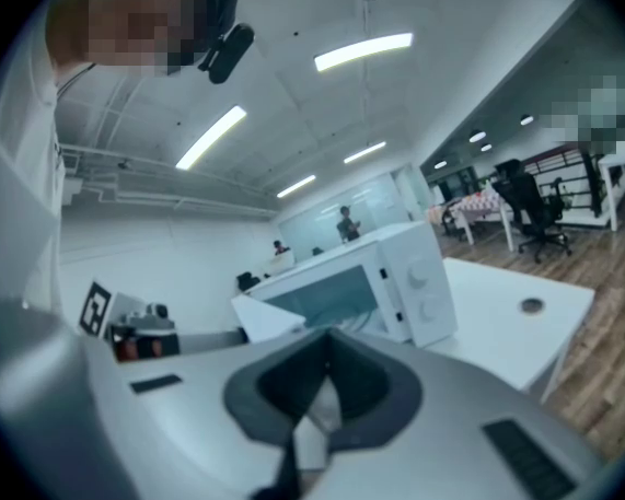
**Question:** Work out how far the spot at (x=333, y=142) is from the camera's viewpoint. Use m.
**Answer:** Roughly 4.21 meters.

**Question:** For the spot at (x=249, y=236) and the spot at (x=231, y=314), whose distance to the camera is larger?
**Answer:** The spot at (x=249, y=236), by depth.

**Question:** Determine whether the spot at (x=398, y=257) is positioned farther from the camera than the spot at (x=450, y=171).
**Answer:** Nope.

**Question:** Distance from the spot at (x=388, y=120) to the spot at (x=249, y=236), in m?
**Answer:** Around 5.28 meters, point to point.

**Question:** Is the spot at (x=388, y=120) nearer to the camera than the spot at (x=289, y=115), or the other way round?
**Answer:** The closer one is the spot at (x=289, y=115).

